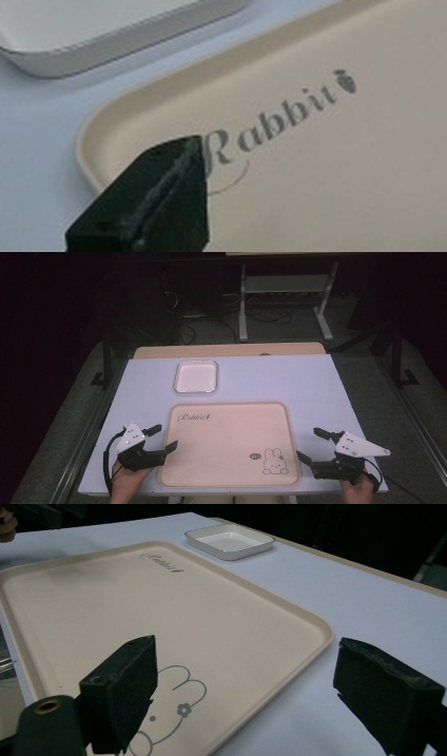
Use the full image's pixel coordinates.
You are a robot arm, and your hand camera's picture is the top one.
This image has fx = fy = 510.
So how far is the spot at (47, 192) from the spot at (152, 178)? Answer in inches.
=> 6.3 in.
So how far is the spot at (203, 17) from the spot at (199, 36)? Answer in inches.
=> 0.5 in.
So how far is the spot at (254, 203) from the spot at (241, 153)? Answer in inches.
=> 1.2 in.
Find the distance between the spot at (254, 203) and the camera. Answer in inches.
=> 8.1 in.
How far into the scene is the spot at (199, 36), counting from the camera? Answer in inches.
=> 12.3 in.
